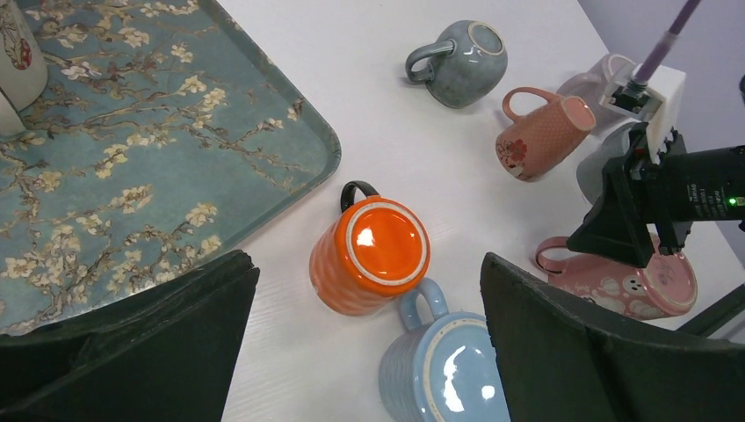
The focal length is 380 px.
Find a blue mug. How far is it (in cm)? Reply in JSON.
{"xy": [438, 375], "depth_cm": 27.8}
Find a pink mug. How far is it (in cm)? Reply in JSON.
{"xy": [653, 292], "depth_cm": 35.9}
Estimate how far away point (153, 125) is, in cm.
34.5
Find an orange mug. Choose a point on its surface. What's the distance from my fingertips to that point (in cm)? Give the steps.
Where the fingertips would meet: pixel (365, 257), depth: about 14.9 cm
Orange mug: pixel (371, 251), depth: about 29.7 cm
Ahead = object depth - fingertip depth = 29.7 - 14.9 = 14.8 cm
Right of the fingertips: about 0.0 cm
Down from the fingertips: about 1.1 cm
Distance = sqrt(ahead^2 + right^2 + down^2) = sqrt(14.8^2 + 0.0^2 + 1.1^2) = 14.8 cm
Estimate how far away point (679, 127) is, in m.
0.714
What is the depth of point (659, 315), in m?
0.366
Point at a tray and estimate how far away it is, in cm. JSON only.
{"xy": [177, 144], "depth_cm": 34.7}
